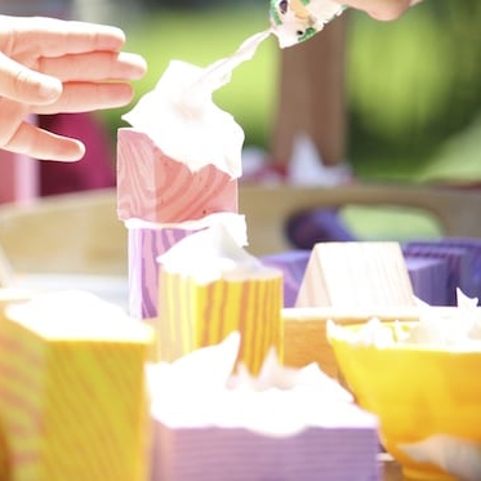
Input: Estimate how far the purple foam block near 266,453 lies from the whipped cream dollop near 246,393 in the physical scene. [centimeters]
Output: 3.7 centimetres
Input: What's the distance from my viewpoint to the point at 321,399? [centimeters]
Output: 67.2 centimetres
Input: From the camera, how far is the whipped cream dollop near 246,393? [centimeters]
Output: 67.5 centimetres
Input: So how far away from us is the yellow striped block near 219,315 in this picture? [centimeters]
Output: 70.4 centimetres
